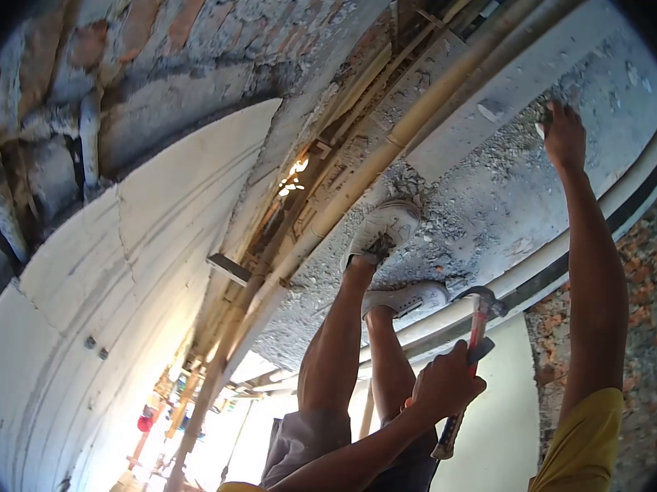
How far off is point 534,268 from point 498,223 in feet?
0.766

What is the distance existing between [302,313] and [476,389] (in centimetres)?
71.2

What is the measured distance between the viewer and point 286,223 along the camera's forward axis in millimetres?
1590

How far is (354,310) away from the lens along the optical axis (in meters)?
0.491

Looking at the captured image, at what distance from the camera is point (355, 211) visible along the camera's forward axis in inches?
22.74

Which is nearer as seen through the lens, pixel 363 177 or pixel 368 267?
pixel 368 267

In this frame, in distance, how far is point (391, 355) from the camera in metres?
0.532

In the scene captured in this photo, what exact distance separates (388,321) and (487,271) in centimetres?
29.0

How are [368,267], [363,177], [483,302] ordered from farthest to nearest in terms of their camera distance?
[363,177], [368,267], [483,302]

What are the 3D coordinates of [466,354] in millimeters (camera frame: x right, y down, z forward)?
(193, 147, 289)

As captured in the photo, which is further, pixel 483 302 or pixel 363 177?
pixel 363 177

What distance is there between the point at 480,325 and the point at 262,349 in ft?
4.013

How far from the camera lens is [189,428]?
0.645m

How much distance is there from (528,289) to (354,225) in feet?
1.981

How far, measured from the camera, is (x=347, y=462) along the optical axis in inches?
8.62

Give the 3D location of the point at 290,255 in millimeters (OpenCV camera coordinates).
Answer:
(-135, 32, 901)

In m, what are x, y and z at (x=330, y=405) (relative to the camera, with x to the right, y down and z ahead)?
(0.004, 0.238, 0.324)

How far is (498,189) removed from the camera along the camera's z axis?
42.6 centimetres

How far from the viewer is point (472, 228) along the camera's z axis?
19.64 inches

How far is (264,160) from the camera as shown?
122.9cm

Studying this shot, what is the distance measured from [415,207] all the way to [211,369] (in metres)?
0.895

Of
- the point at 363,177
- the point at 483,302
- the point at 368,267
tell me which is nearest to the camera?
the point at 483,302
